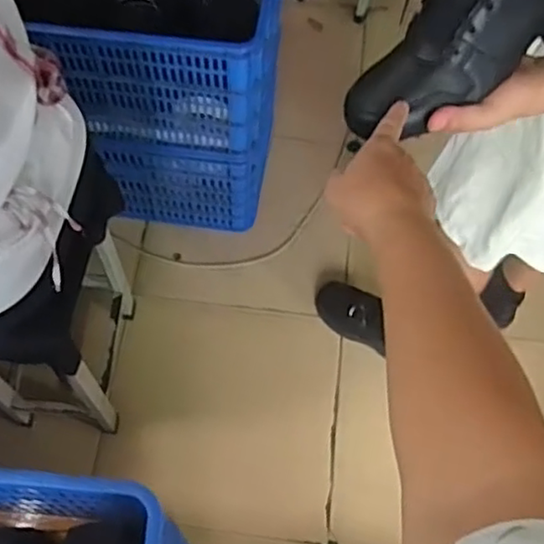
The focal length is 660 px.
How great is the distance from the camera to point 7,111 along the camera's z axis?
680mm

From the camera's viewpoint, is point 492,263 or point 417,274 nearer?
point 417,274

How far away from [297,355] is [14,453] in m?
0.66

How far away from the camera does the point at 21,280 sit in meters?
0.76

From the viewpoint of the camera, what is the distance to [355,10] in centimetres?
185.3

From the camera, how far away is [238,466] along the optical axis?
57.32 inches

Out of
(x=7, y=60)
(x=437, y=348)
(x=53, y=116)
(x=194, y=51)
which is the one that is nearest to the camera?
(x=437, y=348)

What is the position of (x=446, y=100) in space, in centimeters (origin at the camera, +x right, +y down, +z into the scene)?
(15.0, -14.9, 59.7)

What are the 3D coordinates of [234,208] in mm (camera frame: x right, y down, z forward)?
(-89, -142, 1493)

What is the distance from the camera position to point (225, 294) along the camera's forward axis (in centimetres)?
154.1

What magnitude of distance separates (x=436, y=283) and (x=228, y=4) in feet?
2.98

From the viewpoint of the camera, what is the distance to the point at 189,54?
115.7cm

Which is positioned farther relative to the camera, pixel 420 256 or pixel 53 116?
pixel 53 116

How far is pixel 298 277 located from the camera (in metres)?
1.52

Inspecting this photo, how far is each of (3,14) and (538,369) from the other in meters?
1.28

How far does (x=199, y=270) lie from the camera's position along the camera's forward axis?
1.55 metres

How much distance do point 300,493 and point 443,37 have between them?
3.500ft

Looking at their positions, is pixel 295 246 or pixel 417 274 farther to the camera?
pixel 295 246

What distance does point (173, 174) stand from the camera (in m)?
1.42

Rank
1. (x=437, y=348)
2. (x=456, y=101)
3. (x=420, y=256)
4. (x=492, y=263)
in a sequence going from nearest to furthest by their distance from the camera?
1. (x=437, y=348)
2. (x=420, y=256)
3. (x=456, y=101)
4. (x=492, y=263)

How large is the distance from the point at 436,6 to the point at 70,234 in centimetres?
50.5

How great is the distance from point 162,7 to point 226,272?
1.972 ft

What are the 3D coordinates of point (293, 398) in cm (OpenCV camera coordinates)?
(4.6, 28.7, 147.6)
